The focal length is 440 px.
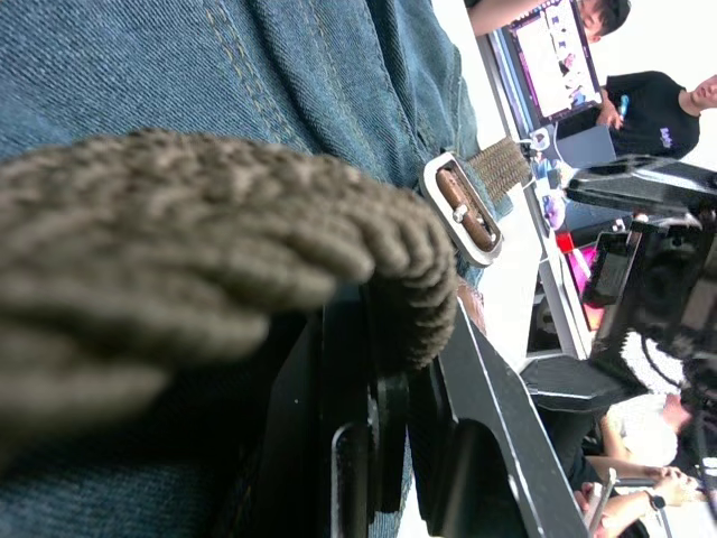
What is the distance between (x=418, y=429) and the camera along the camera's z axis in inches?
2.63

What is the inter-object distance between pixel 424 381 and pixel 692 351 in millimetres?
133

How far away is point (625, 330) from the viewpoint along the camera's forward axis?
16.5 cm

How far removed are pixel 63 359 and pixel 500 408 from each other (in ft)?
0.175

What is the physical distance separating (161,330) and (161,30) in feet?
0.235

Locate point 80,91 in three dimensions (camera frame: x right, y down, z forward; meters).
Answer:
(-0.047, -0.030, 0.074)

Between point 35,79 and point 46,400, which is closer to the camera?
point 46,400

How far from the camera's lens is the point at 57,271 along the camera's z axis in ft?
0.133

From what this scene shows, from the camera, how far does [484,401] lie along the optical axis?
6.1cm

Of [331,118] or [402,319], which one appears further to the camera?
[331,118]

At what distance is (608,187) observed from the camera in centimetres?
15.3

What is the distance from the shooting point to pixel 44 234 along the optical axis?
41 millimetres

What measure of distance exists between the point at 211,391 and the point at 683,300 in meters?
0.156

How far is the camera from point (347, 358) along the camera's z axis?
0.214ft

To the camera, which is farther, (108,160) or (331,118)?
(331,118)

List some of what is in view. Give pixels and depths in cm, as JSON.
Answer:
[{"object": "braid", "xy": [224, 235], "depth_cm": 4.7}]

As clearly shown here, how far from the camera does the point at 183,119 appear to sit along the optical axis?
0.296 feet

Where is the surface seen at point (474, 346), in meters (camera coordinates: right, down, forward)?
(0.018, 0.012, 0.069)
